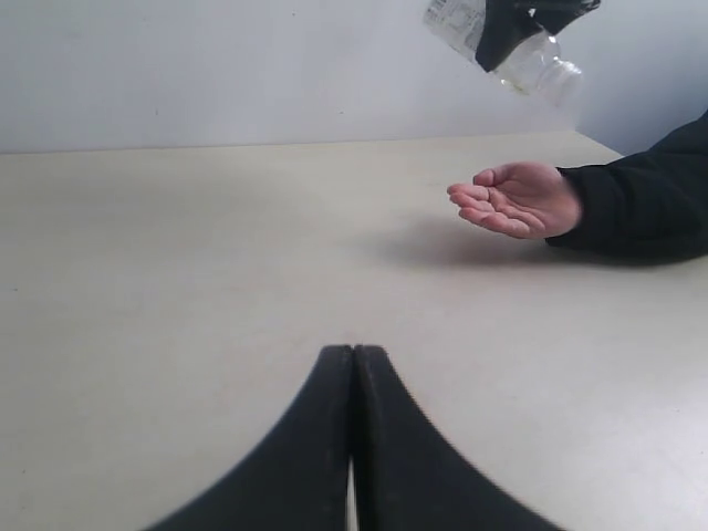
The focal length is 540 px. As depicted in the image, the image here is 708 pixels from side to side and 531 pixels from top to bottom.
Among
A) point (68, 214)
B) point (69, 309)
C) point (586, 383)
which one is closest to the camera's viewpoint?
point (69, 309)

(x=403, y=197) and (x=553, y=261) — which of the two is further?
(x=403, y=197)

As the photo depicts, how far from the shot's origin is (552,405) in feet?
1.362

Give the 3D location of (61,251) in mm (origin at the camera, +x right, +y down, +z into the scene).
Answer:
(-239, 9, 452)

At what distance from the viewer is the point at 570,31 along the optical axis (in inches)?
34.75

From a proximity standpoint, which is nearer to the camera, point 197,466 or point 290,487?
point 290,487

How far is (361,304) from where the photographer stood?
47.2cm

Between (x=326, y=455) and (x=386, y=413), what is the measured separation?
15mm

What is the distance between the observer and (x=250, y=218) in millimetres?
555

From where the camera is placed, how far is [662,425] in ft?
1.380

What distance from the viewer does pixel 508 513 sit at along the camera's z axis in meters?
0.061

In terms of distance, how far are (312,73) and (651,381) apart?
1.659 ft

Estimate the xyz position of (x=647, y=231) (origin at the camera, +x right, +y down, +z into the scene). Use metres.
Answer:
(0.314, -0.010, 0.584)

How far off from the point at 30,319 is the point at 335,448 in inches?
14.91

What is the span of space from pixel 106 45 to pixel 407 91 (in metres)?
0.404

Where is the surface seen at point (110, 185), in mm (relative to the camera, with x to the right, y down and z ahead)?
(-246, -57, 557)

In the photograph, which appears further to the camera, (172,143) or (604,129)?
(604,129)

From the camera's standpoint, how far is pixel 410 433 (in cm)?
8.1

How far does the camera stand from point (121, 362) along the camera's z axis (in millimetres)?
367

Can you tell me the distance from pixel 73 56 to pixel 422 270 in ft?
1.337

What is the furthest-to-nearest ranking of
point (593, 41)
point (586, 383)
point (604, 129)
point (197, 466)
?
point (604, 129)
point (593, 41)
point (586, 383)
point (197, 466)

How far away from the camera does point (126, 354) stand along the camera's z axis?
373 mm

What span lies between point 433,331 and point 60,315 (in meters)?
0.286
